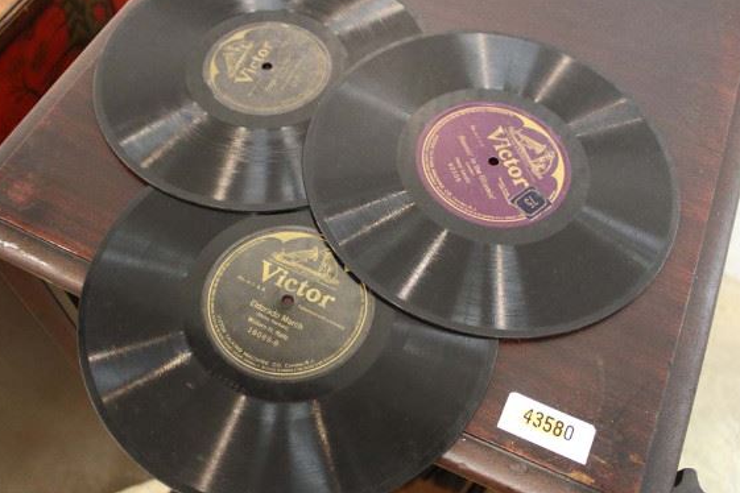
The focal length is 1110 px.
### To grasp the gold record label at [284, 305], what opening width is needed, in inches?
4.0 inches

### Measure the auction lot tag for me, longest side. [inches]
2.2 inches

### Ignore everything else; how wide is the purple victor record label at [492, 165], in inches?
4.0 inches

